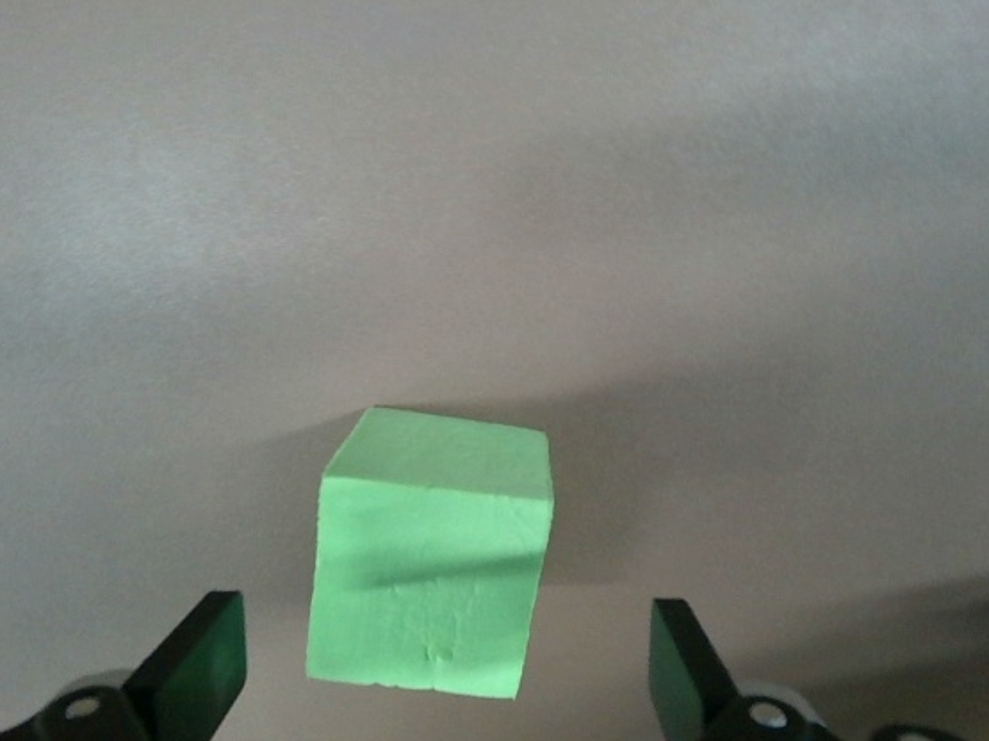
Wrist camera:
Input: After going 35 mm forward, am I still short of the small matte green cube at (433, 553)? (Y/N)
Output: N
